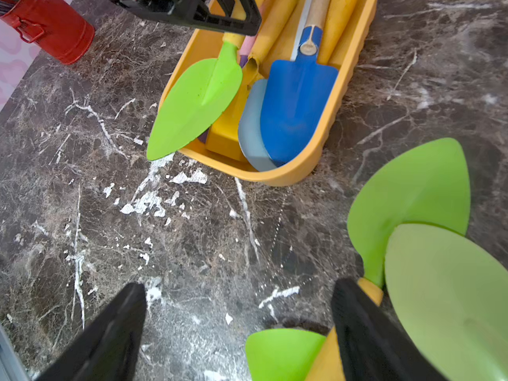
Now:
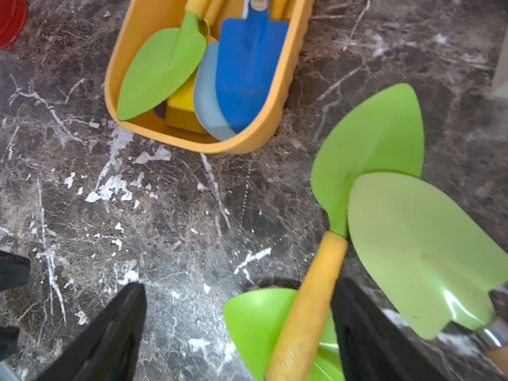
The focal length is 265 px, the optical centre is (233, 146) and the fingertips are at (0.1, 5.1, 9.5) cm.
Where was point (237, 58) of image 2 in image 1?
[284, 96]
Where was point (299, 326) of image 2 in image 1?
[327, 376]
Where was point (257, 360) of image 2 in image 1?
out of view
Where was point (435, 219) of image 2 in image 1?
[482, 283]
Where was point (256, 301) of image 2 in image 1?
[279, 340]
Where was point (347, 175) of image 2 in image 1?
[385, 222]
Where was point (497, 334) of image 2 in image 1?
out of view
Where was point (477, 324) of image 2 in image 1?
out of view
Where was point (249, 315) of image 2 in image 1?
[272, 355]
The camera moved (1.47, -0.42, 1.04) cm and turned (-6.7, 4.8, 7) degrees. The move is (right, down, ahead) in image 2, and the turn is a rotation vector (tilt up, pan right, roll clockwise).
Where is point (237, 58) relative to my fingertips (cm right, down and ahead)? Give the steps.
Match in image 1: (284, 96)
Lens distortion: small
With the camera's turn undone = (284, 96) rotated by (6.7, -4.8, -7) degrees = (254, 59)
Shift in x = 254 − 237 = 17 px
Pixels from centre = 254 − 233 = 21 px
Depth = (focal length × move right − pixels from centre × move ahead) ÷ shift = (265 × 1.47 − 21 × 1.04) ÷ 17 = (389.55 − 21.84) ÷ 17 = 367.71 ÷ 17 = 21.6 cm
Right of the camera ≈ 0.3 cm
Down from the camera ≈ -6.7 cm
Offset = (right, down, depth) − fingertips = (0.3, -6.7, 21.6) − (0.1, 5.1, 9.5) = (0.2, -11.8, 12.1) cm
Between the fingers? no
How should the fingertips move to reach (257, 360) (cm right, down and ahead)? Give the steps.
Match in image 1: out of view, so can't triangulate
Estimated depth ≈ 19.1 cm
Right of the camera ≈ 1.7 cm
Down from the camera ≈ 14.4 cm
Offset = (right, down, depth) − fingertips = (1.7, 14.4, 19.1) − (0.1, 5.1, 9.5) = (1.6, 9.3, 9.6) cm
Between the fingers? no
